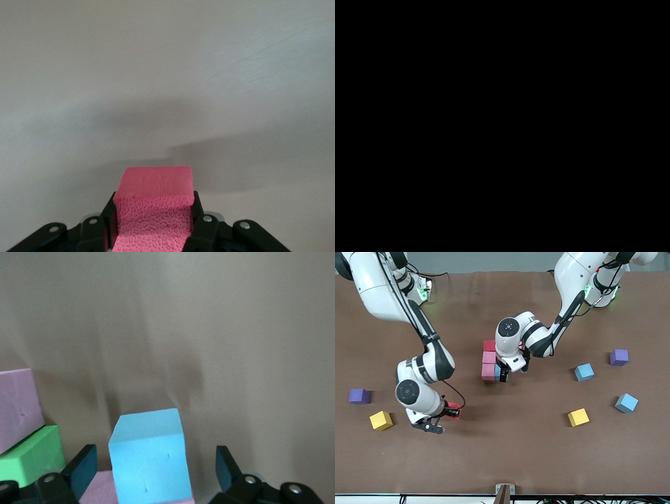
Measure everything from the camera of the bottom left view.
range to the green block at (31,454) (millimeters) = 167
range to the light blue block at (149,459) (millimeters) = 150
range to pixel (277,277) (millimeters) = 189
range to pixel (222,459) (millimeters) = 130
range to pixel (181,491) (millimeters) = 154
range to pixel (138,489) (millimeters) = 153
